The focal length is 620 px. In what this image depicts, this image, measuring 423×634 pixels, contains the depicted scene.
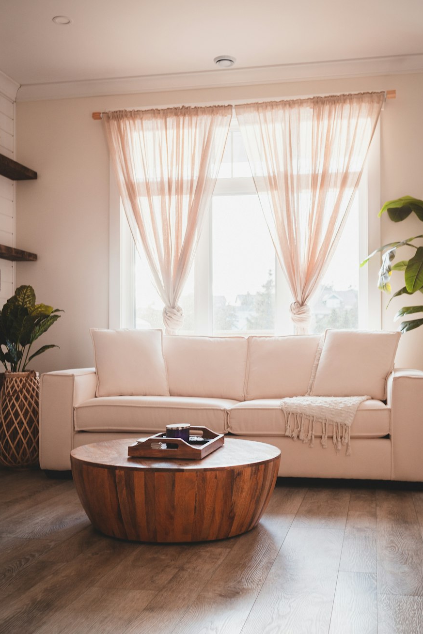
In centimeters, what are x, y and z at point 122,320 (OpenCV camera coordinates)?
(-69, 3, 484)

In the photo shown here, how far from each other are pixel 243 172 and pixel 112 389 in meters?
1.97

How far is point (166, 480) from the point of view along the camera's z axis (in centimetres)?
229

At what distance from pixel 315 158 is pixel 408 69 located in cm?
89

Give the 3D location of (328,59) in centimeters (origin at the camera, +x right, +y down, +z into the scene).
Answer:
(83, -183, 446)

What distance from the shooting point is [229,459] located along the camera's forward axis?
2.49 m

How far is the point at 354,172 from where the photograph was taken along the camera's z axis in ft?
14.6

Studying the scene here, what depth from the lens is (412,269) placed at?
374 cm

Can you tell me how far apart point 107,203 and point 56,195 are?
0.44m

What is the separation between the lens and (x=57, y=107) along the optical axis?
16.4 feet

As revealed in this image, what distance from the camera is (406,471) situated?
129 inches

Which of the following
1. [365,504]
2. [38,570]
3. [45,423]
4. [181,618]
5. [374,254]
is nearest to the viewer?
[181,618]

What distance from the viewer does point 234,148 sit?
4.82 metres

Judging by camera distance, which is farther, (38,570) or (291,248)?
(291,248)

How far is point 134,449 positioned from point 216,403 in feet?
3.70

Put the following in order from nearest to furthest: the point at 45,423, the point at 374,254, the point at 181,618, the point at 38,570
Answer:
1. the point at 181,618
2. the point at 38,570
3. the point at 45,423
4. the point at 374,254

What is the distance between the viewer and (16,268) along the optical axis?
500 centimetres

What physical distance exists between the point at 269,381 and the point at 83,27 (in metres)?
2.53

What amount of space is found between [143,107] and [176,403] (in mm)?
2483

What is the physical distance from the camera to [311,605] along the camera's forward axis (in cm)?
180

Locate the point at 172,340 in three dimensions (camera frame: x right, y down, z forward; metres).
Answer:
(-0.27, 0.16, 4.29)

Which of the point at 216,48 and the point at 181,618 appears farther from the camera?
the point at 216,48
